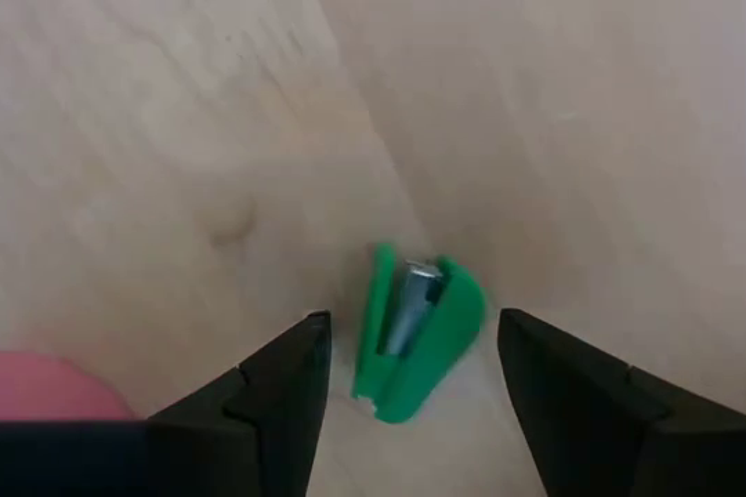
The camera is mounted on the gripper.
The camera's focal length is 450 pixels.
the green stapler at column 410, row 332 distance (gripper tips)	0.9 centimetres
